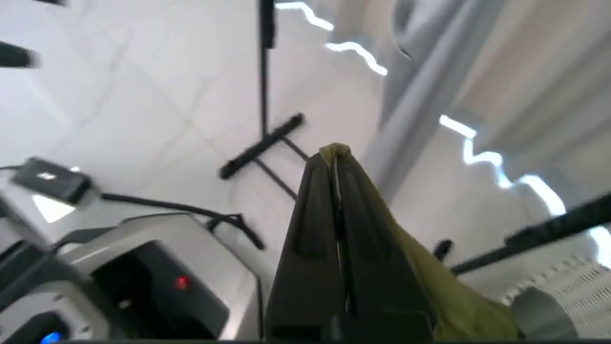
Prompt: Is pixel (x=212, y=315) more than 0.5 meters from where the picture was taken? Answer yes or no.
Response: Yes.

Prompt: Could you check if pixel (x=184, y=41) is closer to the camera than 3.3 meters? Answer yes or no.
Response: Yes.

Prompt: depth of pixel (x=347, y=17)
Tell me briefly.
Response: Roughly 1.433 meters.

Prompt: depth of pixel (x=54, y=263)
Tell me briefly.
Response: It's about 0.451 meters away.

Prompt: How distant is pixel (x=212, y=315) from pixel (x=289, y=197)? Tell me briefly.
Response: Approximately 0.513 meters.

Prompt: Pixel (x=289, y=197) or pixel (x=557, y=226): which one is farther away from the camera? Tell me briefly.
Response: Pixel (x=289, y=197), I'd say.

